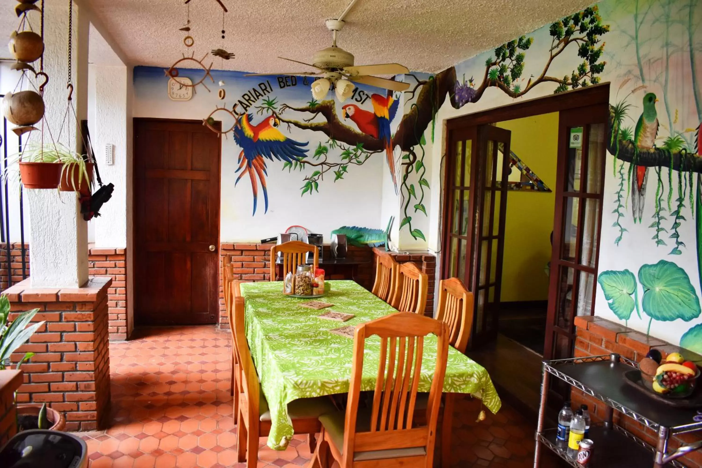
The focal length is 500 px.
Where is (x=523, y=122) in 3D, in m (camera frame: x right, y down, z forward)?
(1.98, -1.29, 5.71)

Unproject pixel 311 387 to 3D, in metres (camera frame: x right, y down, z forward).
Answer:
(-0.16, 0.62, 1.99)

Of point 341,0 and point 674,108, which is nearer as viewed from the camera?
point 674,108

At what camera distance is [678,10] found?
2.34m

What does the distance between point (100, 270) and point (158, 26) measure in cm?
219

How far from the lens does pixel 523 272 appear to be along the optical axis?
598cm

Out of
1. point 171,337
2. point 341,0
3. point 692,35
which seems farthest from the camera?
point 171,337

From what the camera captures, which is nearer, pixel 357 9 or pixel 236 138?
pixel 357 9

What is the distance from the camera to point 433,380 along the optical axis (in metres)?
2.01

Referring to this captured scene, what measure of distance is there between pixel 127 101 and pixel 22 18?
5.97 ft

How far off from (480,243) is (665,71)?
216 cm

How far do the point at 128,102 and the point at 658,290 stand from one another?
14.3 feet

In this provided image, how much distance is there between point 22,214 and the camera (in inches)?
164

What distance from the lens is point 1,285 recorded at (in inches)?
174

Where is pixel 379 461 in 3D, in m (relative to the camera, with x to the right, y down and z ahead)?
(0.11, 0.90, 1.97)

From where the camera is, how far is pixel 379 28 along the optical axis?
11.1ft

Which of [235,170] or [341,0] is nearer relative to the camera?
[341,0]

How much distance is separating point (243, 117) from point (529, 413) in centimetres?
354

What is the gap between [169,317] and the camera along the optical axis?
197 inches

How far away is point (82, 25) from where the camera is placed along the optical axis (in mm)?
2980

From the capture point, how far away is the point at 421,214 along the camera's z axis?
194 inches

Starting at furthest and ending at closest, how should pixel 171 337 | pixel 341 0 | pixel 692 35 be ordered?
pixel 171 337 → pixel 341 0 → pixel 692 35

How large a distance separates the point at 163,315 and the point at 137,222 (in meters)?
0.96
